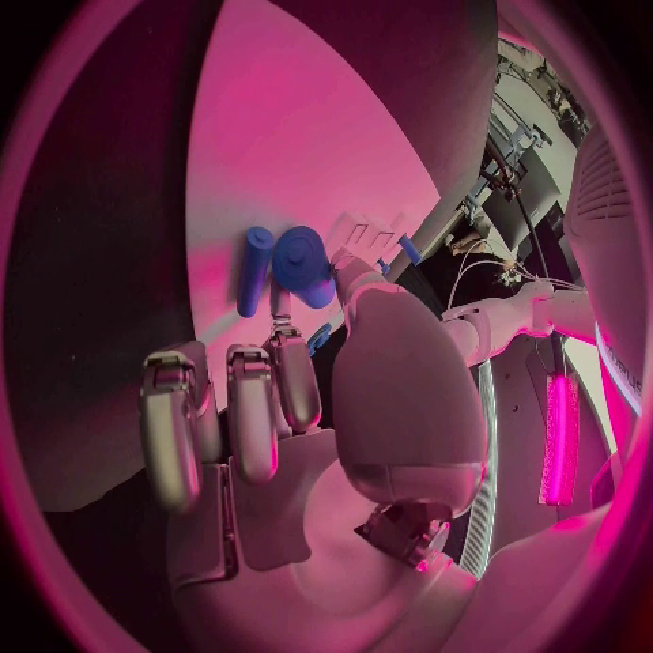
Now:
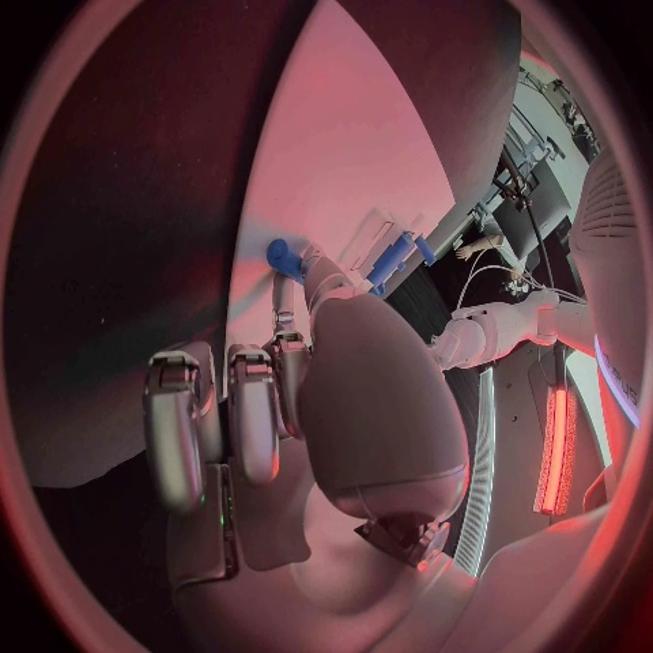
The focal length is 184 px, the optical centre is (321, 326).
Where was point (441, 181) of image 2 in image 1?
[421, 176]
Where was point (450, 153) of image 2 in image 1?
[429, 144]
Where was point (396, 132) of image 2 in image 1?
[357, 126]
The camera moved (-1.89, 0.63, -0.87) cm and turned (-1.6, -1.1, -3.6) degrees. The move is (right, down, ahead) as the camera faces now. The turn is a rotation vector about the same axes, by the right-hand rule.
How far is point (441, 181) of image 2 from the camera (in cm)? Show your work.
Same point in image 1: (421, 176)
Lens distortion: too large to triangulate
Depth: about 16.6 cm
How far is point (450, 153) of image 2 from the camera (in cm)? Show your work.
Same point in image 1: (429, 144)
Lens distortion: too large to triangulate
Depth: about 13.1 cm
